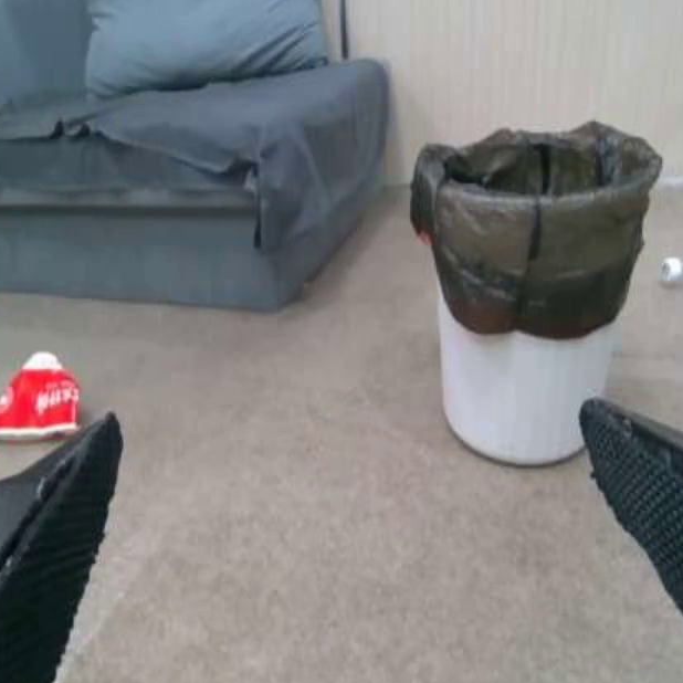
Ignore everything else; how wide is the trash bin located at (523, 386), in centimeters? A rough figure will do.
20
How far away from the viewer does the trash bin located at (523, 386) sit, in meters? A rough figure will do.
0.62
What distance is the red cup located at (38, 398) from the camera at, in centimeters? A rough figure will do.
81
